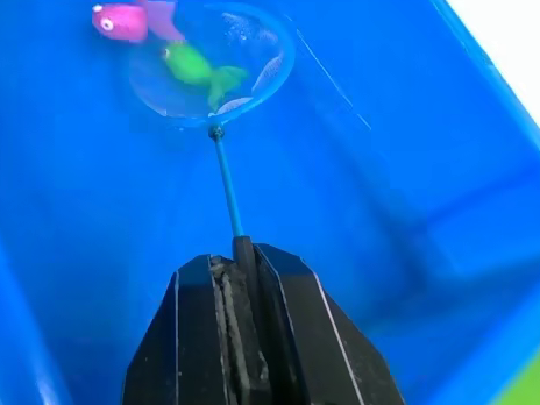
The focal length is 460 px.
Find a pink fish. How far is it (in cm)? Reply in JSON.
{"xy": [119, 22], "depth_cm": 17.6}
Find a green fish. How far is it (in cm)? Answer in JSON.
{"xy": [186, 63], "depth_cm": 18.0}
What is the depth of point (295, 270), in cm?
7.6
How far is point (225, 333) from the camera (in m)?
0.068
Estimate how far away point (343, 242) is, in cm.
18.6
